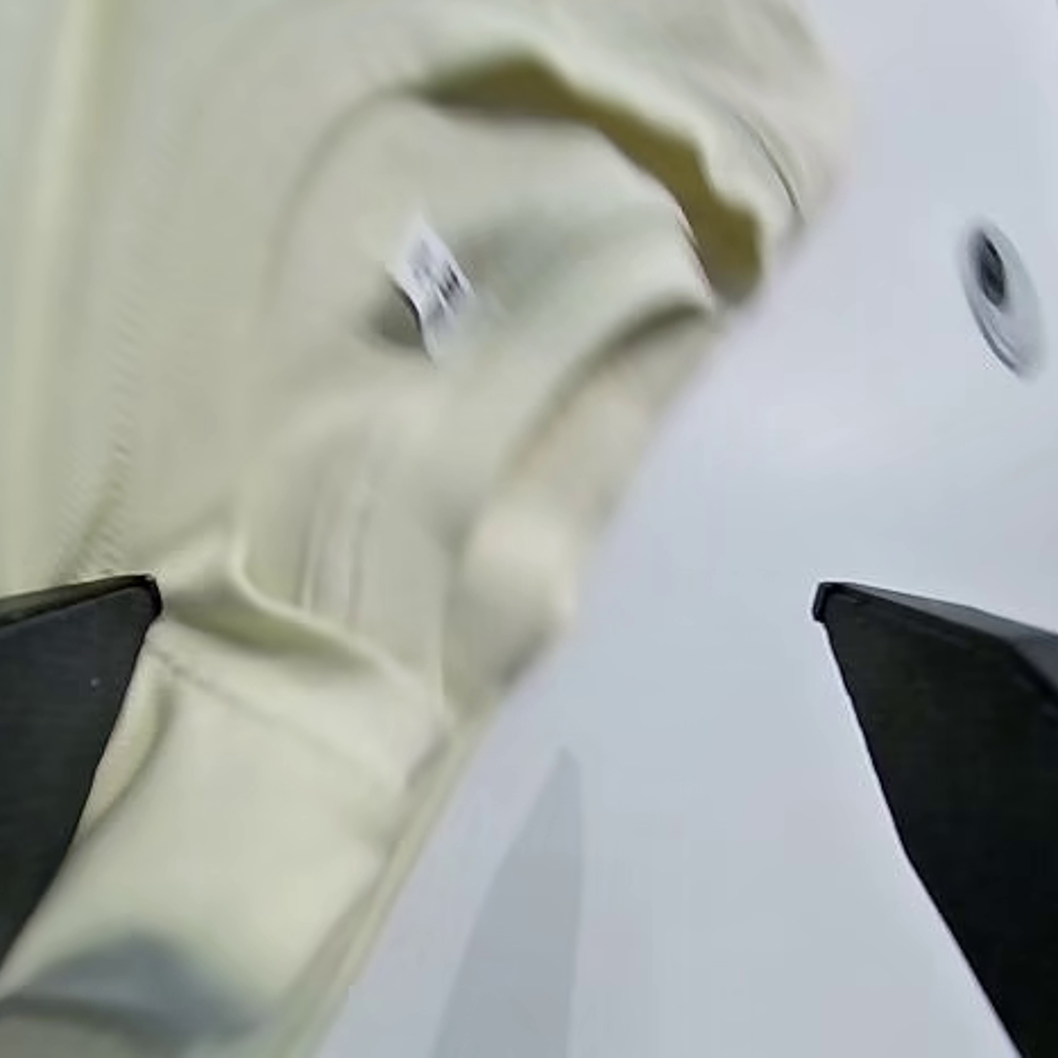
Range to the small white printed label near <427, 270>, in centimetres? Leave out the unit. 12.1
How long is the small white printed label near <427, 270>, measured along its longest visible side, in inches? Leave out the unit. 0.7
